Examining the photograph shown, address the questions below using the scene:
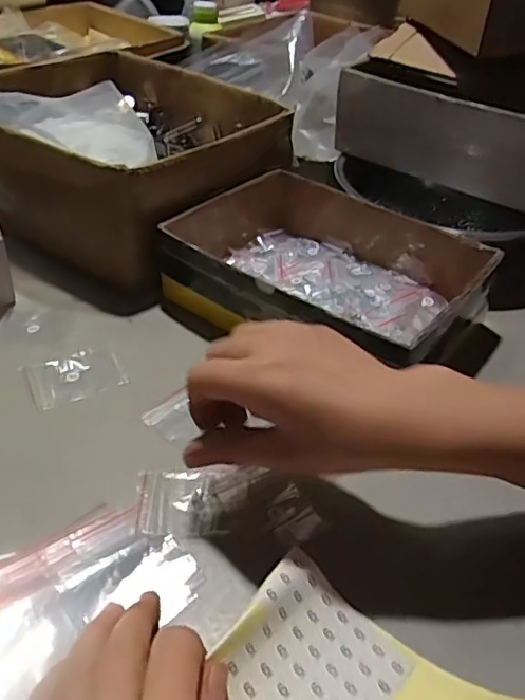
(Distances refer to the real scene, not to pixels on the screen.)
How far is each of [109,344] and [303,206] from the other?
0.255m

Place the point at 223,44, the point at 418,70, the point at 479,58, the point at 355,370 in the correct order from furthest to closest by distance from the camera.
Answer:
the point at 223,44, the point at 418,70, the point at 479,58, the point at 355,370

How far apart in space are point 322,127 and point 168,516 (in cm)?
50.7

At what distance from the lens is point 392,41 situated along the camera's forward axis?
68.4 cm

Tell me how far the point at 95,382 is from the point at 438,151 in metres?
0.409

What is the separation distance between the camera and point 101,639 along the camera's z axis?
0.287 meters

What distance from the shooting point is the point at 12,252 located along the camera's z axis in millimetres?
599

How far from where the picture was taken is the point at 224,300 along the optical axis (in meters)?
0.491

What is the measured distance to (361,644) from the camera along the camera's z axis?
316 mm

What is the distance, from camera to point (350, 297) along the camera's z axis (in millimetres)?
516

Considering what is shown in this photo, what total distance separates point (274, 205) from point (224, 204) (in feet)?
0.224

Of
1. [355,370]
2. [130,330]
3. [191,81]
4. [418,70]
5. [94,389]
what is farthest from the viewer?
[191,81]

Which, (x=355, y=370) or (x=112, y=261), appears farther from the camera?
(x=112, y=261)

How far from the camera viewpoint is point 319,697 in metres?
0.296

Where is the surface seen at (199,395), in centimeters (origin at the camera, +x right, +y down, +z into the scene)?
(-3.6, 2.6, 34.1)

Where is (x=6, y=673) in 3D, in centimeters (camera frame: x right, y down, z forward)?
(-12.0, 15.1, 29.4)

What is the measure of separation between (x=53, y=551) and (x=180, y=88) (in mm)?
572

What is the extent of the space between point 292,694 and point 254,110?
0.571 meters

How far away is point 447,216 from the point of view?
70.3 centimetres

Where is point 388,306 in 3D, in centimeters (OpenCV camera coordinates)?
(11.1, -3.9, 51.6)

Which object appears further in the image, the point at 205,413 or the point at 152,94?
the point at 152,94

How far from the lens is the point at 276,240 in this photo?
23.82 inches

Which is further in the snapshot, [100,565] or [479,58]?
[479,58]
